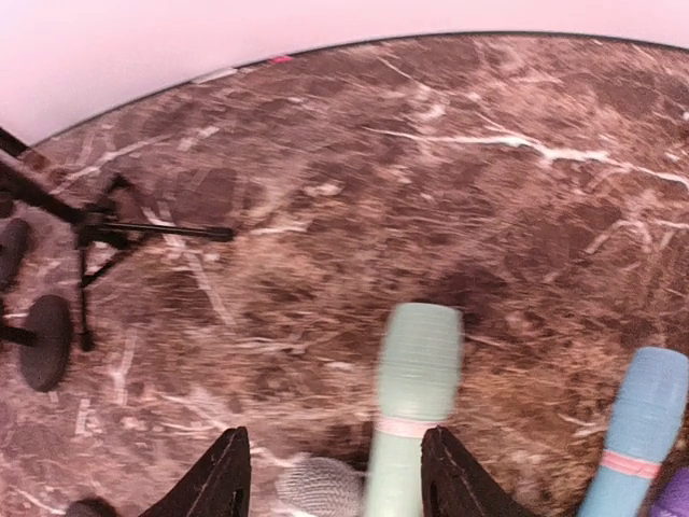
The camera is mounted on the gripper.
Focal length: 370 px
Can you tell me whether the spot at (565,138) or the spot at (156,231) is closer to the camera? The spot at (565,138).
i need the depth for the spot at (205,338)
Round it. 26 cm.
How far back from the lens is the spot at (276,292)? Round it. 26 cm.
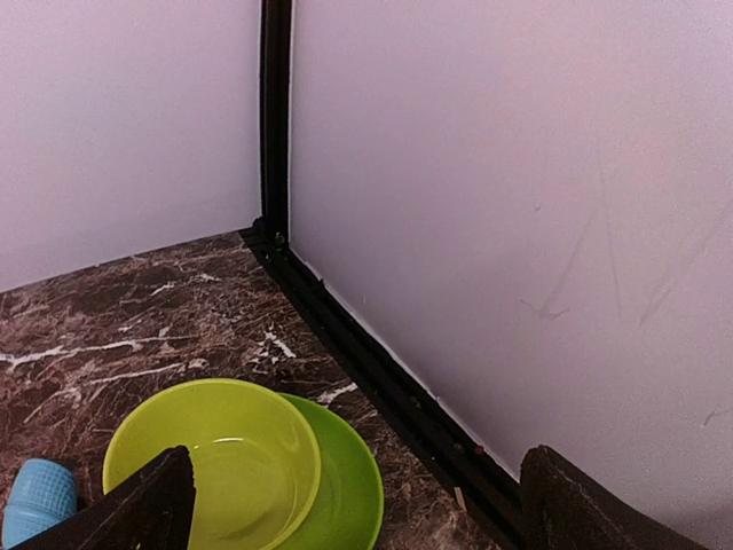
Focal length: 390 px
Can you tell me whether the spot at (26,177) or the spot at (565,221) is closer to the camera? The spot at (565,221).
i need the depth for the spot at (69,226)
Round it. 39 cm.
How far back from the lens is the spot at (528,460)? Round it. 9 cm.
